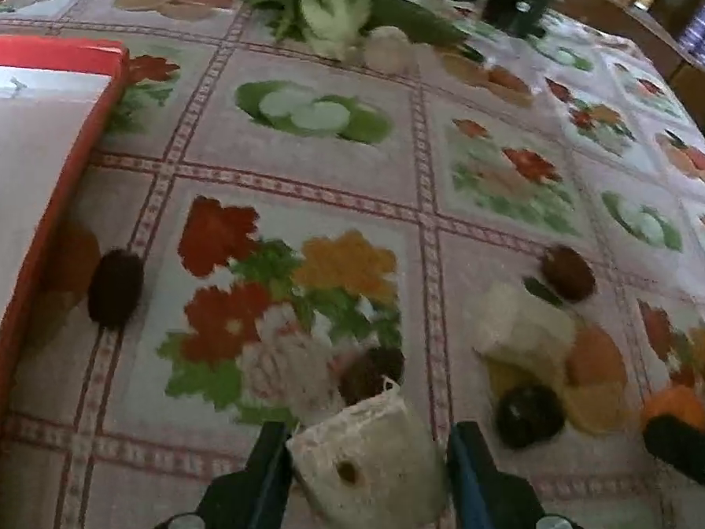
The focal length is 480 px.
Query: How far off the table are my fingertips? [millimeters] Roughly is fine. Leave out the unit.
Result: 28
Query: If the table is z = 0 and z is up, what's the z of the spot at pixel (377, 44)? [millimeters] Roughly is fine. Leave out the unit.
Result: 19
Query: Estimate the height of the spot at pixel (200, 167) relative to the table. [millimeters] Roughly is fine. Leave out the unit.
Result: 0
